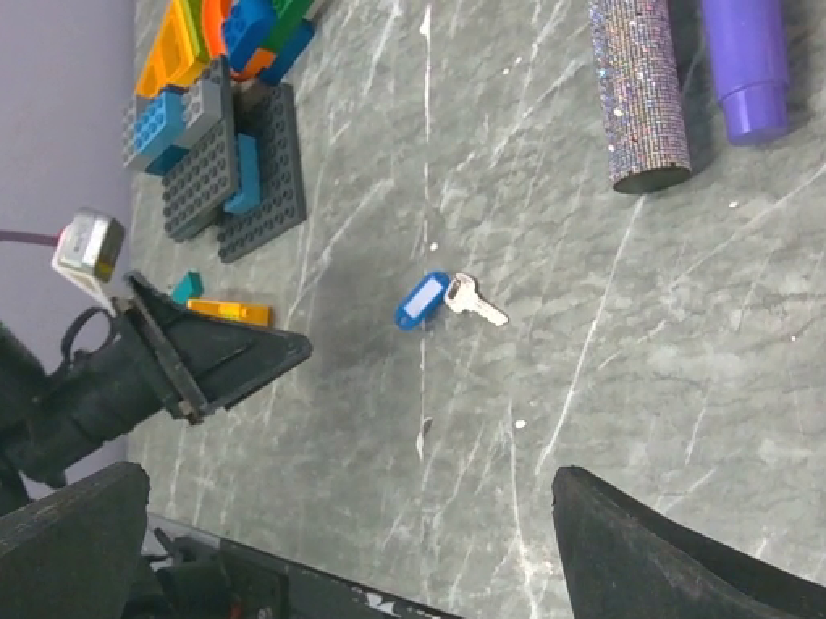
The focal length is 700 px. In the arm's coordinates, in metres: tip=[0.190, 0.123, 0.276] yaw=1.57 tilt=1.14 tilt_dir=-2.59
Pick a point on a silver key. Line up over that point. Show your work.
Silver key: at (463, 291)
Where the gripper would land: (794, 430)
Gap right in the image ~ -0.200 m
Gap up in the image ~ 0.085 m
Image right, in the arm's axes = (cos(yaw), sin(yaw)) = (cos(1.57), sin(1.57)) = (0.001, 1.000)
Image up, in the arm's axes = (-sin(yaw), cos(yaw)) = (-1.000, 0.001)
Move = gap right * image right + gap up * image up = -0.200 * (0.001, 1.000) + 0.085 * (-1.000, 0.001) = (-0.085, -0.200) m
Target = tip + move = (0.190, 0.123) + (-0.085, -0.200) = (0.105, -0.077) m
Distance to move = sqrt((-0.085)**2 + (-0.200)**2) = 0.217 m
Lined up before moving (within 0.02 m)? 0.217 >= 0.02, so no
